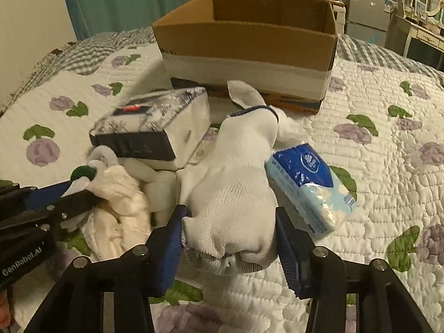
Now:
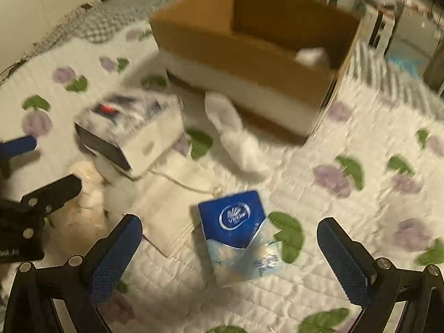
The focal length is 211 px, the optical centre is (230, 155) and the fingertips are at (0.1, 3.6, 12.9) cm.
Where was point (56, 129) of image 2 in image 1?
[64, 153]
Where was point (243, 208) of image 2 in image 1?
[312, 155]
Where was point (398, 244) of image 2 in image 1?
[427, 163]
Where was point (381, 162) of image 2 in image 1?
[383, 113]
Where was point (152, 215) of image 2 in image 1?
[212, 193]
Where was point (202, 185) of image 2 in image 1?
[252, 155]
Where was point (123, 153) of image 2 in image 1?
[169, 139]
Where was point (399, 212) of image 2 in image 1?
[414, 143]
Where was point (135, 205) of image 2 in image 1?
[184, 195]
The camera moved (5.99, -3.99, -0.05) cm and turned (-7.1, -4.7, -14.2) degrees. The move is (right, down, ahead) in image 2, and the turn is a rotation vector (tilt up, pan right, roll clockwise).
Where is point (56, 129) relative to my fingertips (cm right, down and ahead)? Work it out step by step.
In image 1: (64, 153)
Lens distortion: too large to triangulate
Estimated depth ≈ 20.8 cm
Right of the camera ≈ -23.3 cm
Down from the camera ≈ -3.6 cm
From the fingertips = (right, down, depth) - fingertips = (-23.3, -3.6, 20.8) - (0.1, 3.6, 12.9) = (-23.4, -7.2, 7.9) cm
Between the fingers? no
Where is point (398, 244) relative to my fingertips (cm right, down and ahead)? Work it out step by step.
In image 1: (427, 163)
Lens distortion: too large to triangulate
Estimated depth ≈ 13.7 cm
Right of the camera ≈ 15.7 cm
Down from the camera ≈ 8.3 cm
From the fingertips = (right, down, depth) - fingertips = (15.7, 8.3, 13.7) - (0.1, 3.6, 12.9) = (15.6, 4.7, 0.8) cm
Between the fingers? no
